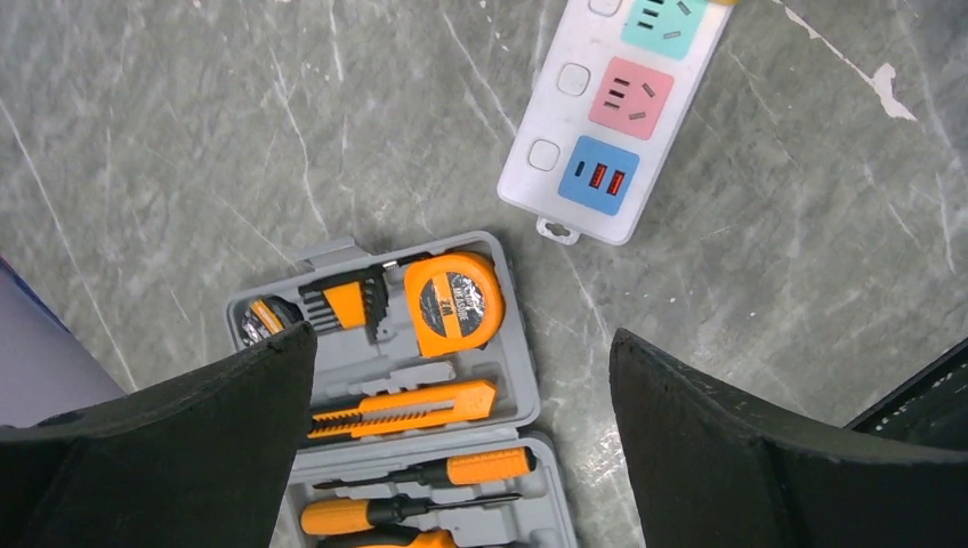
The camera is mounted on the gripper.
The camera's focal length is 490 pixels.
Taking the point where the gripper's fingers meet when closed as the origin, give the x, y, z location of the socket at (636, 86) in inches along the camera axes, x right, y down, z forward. (3.3, -4.5, 4.0)
